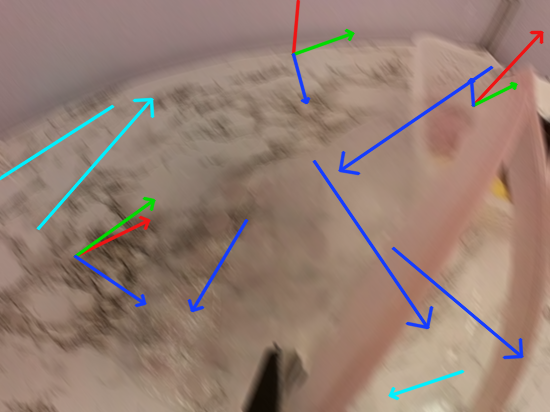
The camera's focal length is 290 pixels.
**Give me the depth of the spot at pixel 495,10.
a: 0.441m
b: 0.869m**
a

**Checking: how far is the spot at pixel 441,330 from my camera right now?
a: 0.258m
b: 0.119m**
a

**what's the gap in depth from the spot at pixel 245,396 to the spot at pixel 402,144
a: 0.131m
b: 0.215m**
a

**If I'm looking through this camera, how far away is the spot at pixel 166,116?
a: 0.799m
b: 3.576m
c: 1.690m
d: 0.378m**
d

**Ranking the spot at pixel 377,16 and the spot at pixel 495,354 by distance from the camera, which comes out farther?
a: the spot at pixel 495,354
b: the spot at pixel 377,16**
b

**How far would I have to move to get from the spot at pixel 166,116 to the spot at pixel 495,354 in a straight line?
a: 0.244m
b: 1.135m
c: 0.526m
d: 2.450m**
c

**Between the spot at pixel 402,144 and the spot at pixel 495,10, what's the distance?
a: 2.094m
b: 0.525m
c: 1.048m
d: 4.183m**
b

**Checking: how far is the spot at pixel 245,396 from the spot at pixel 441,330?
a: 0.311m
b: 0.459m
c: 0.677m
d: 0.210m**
d

